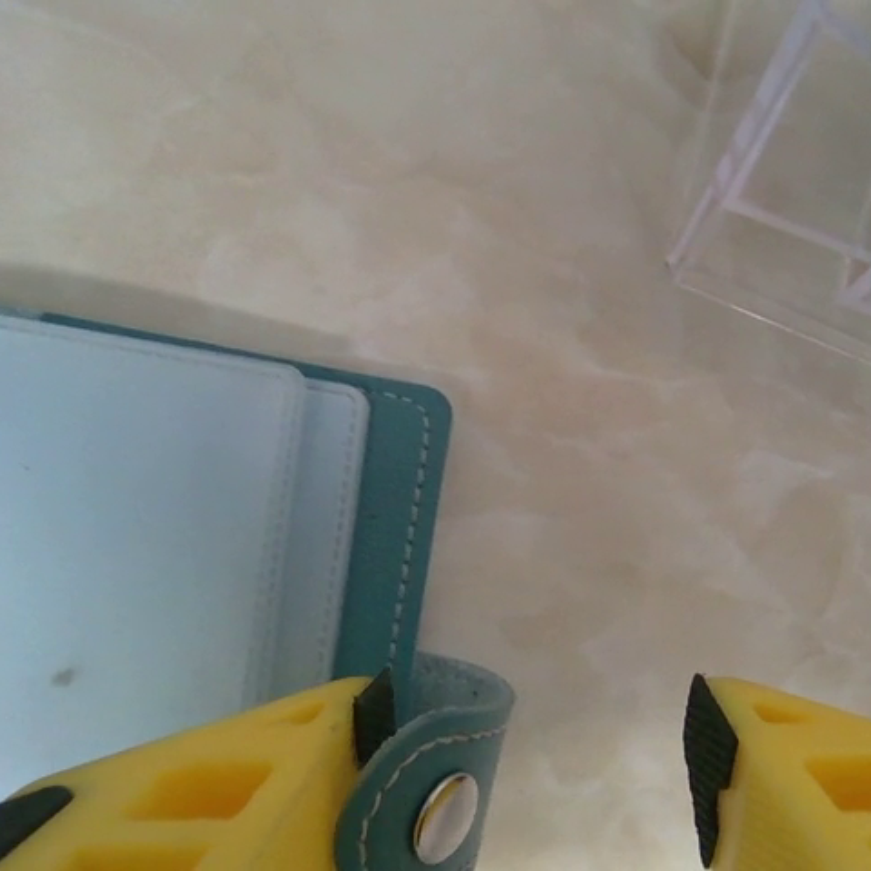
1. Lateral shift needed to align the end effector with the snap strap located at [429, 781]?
left by 13 millimetres
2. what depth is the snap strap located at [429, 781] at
82 millimetres
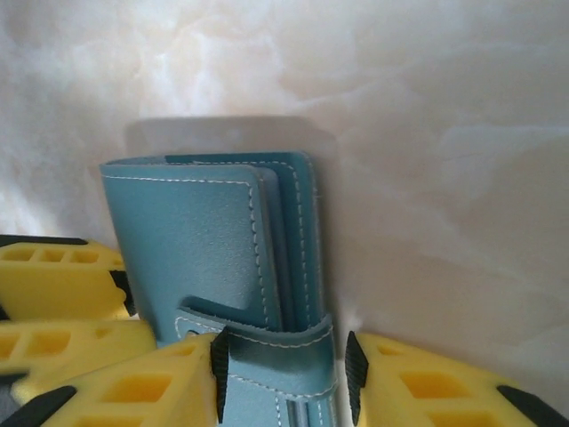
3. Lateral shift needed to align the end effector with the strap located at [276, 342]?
left by 3 millimetres
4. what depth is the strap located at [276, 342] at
89 millimetres
